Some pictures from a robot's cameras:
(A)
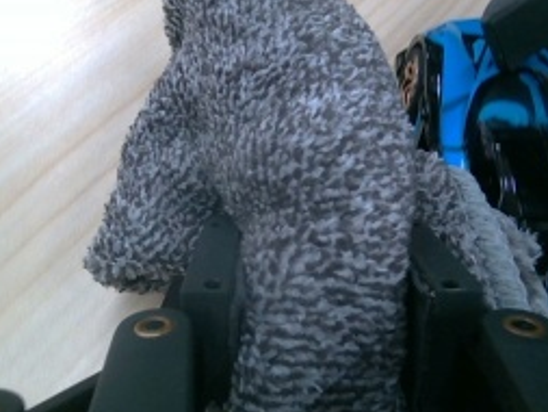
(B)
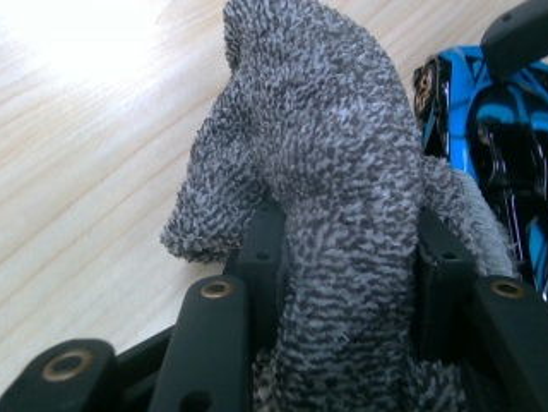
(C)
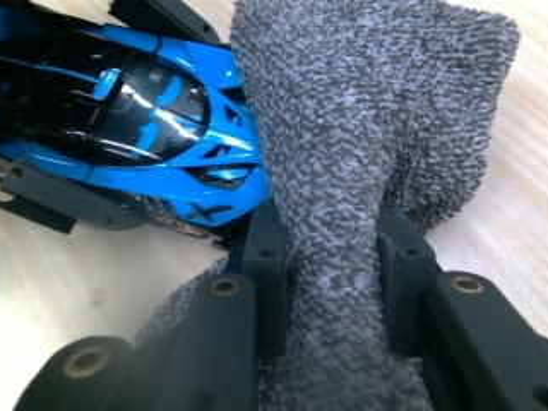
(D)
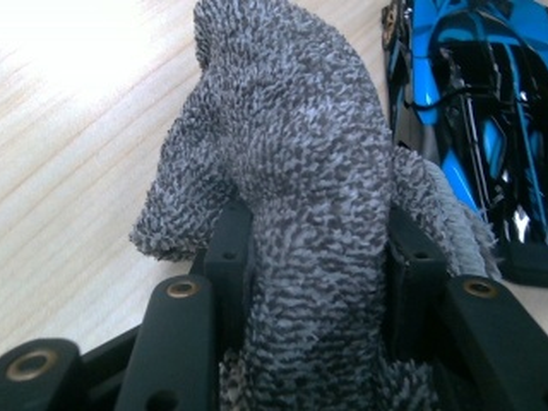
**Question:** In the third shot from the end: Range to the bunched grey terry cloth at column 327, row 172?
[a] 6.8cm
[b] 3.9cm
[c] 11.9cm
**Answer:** a

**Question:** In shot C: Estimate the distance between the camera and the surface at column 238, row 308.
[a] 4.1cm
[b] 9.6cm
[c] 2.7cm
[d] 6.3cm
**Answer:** d

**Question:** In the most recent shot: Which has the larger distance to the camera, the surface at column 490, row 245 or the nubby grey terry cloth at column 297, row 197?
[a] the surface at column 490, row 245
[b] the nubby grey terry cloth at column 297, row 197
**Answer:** a

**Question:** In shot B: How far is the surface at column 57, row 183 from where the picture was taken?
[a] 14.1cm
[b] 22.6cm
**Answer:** a

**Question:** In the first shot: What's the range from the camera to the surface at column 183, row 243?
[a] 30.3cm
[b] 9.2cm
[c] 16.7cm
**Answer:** b

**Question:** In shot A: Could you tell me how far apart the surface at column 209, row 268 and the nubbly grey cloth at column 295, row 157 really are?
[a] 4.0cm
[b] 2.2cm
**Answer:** b

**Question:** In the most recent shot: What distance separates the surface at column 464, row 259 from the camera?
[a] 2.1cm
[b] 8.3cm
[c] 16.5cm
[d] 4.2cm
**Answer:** b

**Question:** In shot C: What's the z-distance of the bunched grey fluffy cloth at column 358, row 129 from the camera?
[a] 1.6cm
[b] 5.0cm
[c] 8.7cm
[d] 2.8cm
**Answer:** c

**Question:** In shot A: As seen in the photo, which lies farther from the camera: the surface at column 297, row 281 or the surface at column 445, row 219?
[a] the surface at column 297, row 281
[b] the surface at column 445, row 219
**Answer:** b

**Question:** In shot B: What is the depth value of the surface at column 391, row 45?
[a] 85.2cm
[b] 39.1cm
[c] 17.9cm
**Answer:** c

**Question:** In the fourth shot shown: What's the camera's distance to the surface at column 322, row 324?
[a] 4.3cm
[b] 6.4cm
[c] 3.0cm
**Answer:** b

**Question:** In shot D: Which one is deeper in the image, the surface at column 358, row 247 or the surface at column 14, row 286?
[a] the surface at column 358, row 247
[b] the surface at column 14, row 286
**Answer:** b

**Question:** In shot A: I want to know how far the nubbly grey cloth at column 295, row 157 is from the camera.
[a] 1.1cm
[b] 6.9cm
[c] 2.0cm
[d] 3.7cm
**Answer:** b

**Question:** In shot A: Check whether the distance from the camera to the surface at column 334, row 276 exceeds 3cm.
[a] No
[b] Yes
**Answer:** b

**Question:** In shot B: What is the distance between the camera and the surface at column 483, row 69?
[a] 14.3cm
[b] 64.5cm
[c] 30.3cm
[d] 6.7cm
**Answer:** a

